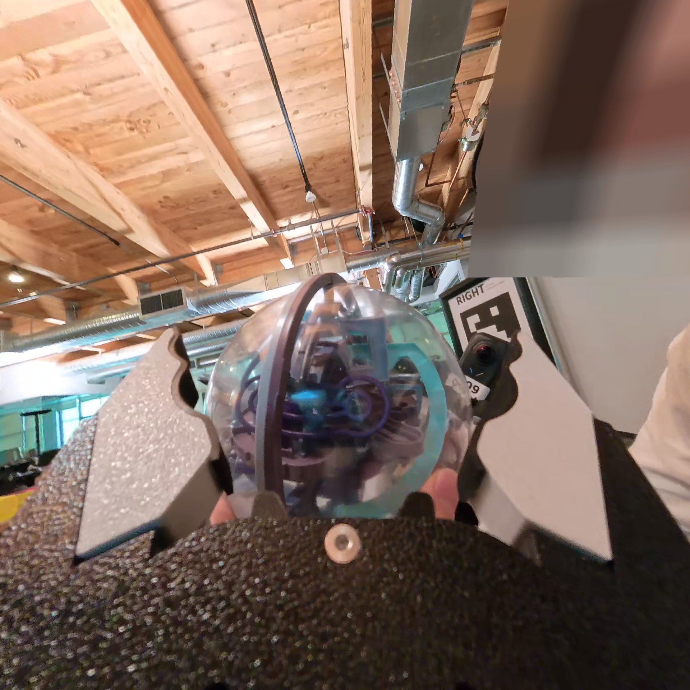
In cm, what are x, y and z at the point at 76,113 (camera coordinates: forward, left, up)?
(216.4, 200.5, 173.1)

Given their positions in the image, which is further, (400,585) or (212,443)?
(212,443)

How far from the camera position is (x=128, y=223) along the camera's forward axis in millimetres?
2915

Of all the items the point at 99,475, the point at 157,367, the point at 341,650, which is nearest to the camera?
the point at 341,650

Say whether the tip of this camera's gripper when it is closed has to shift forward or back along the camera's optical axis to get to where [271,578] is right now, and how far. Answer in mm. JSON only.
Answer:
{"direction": "back", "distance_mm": 107}

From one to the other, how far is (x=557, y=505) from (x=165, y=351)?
12.1cm

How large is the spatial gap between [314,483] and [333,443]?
0.02m

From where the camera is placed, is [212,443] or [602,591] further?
[212,443]

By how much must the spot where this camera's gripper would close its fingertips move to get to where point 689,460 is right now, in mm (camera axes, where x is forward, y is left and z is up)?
(112, -315, -120)

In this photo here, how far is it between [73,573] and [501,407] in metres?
0.10

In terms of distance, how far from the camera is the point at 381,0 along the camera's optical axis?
6.268 ft

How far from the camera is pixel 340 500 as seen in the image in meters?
0.12

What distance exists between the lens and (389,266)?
377.6 cm

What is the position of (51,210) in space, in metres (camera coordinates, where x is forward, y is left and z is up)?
(2.937, 2.980, 1.365)

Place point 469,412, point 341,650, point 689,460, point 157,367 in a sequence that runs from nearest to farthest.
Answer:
point 341,650 → point 157,367 → point 469,412 → point 689,460

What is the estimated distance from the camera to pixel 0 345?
158.35 inches

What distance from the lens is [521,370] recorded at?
9.7cm

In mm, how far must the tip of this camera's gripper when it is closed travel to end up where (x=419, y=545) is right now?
115

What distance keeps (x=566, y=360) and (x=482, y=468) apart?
418.0cm

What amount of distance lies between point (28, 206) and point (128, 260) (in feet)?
3.98

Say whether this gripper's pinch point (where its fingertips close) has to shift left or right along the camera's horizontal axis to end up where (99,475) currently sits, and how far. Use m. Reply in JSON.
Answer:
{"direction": "left", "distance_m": 0.055}

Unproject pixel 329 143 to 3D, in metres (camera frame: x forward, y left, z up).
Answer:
(2.906, 0.157, 2.025)

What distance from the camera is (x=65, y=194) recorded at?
2.37 metres

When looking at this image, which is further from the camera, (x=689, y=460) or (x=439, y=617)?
(x=689, y=460)

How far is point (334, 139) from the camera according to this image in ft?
9.44

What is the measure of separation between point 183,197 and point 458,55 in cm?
284.7

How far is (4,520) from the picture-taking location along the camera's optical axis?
4.654ft
